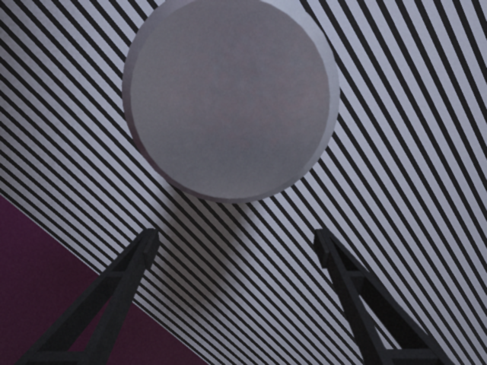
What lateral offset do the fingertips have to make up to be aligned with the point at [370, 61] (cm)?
8.8 right
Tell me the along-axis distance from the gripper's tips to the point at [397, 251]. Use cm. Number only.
10.8
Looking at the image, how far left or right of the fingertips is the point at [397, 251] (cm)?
13.8 right
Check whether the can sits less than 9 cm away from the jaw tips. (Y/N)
Y
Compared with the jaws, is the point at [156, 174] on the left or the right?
left
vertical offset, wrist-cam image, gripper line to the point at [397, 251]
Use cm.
9.1 down
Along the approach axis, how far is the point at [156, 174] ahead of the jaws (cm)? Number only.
11.2
